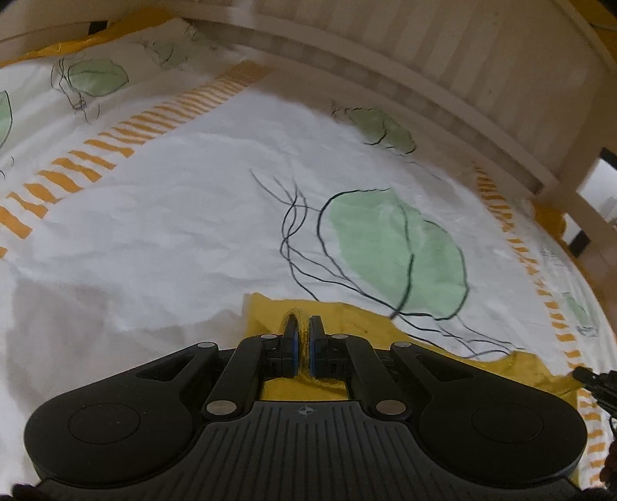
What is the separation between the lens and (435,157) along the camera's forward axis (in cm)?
78.2

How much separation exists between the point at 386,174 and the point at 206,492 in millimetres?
573

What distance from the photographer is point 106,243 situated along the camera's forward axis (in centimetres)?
20.6

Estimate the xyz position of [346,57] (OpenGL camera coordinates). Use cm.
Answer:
(14.2, 68.1, -80.1)

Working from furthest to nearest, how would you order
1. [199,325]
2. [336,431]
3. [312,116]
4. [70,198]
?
1. [312,116]
2. [70,198]
3. [199,325]
4. [336,431]

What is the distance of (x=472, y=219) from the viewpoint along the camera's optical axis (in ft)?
1.847

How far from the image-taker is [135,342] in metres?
0.163

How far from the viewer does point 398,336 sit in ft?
0.818

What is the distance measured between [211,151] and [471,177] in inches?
31.36

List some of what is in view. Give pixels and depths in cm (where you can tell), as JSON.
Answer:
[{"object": "sheet", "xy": [173, 231], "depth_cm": 25.0}, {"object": "small mustard-yellow garment", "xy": [355, 328]}]

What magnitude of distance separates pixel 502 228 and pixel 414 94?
585 millimetres

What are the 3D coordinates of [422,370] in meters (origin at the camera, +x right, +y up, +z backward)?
(0.035, -0.034, -0.075)

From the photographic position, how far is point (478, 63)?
0.738 metres

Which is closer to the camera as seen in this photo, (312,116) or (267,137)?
(267,137)

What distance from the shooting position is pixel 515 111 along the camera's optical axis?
81.2 centimetres

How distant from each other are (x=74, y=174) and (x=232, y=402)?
1.104 ft

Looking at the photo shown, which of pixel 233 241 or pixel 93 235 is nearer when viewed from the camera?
pixel 93 235

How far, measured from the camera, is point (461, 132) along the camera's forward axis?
0.925m
